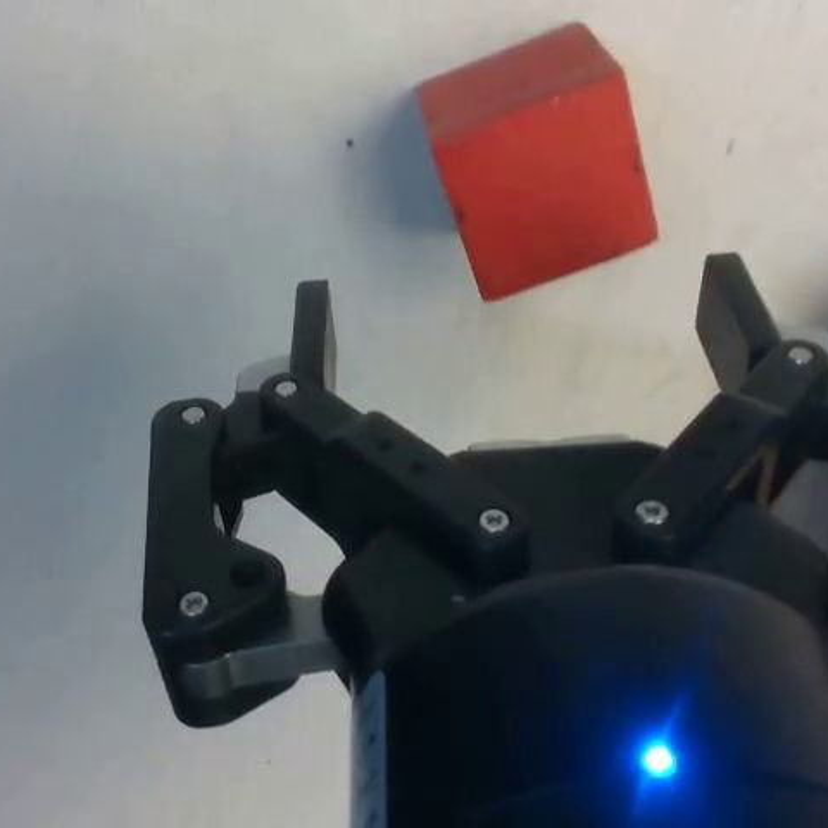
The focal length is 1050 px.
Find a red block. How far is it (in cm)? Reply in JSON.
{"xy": [540, 156], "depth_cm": 26.8}
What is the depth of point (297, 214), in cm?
32.7
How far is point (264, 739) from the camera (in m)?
0.46
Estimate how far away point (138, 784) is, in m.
0.47
